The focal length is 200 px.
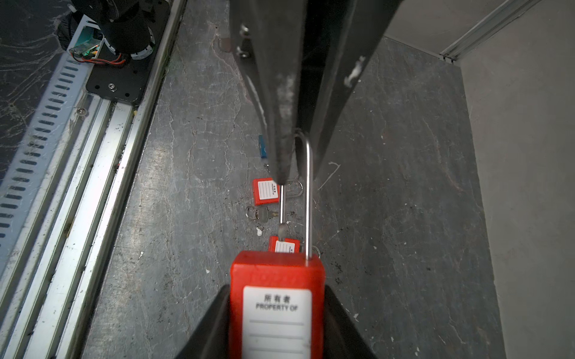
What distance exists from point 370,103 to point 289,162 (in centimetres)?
43.4

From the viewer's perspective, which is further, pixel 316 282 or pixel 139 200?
pixel 139 200

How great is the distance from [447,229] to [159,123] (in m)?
0.583

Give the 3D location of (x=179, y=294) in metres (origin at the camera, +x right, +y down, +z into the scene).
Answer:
(-0.130, 0.147, 0.276)

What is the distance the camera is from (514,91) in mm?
466

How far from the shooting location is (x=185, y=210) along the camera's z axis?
302 mm

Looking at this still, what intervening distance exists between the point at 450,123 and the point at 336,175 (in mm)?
362

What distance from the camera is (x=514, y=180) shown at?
439 mm

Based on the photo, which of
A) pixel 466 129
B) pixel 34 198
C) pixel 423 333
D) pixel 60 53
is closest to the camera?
pixel 34 198

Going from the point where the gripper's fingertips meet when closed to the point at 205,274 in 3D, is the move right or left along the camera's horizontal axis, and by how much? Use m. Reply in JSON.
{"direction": "left", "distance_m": 0.097}

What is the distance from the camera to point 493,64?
1.681ft

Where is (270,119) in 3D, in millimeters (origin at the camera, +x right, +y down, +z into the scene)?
(-2, -24, 86)

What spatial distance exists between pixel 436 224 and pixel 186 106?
20.81 inches

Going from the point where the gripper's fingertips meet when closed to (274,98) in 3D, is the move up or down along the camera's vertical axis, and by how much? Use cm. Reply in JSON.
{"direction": "up", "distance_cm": 8.0}

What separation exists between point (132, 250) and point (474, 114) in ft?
2.608

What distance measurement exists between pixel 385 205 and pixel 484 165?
1.027 ft

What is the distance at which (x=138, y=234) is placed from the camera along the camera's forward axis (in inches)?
11.04

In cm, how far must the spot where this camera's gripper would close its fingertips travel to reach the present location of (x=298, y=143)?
6.8

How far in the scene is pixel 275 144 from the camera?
91 mm

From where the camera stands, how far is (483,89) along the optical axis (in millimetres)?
522

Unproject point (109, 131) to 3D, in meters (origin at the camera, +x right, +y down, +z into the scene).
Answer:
(-0.244, -0.066, 0.300)

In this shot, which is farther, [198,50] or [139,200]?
[198,50]

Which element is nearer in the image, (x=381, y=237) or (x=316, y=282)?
(x=316, y=282)

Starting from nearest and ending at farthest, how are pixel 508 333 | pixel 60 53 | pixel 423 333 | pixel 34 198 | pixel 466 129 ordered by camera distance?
pixel 34 198 → pixel 60 53 → pixel 423 333 → pixel 508 333 → pixel 466 129

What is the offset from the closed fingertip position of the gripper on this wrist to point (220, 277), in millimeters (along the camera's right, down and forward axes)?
(-78, 83, 199)

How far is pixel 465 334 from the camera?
378 mm

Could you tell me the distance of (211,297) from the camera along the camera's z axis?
0.285m
